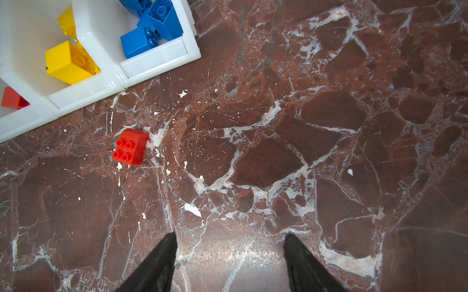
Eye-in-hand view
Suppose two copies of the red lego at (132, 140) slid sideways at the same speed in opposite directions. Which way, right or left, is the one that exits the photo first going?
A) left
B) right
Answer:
A)
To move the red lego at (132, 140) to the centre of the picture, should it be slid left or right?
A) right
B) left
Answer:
A)
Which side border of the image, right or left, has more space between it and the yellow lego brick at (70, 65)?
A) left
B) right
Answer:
B)
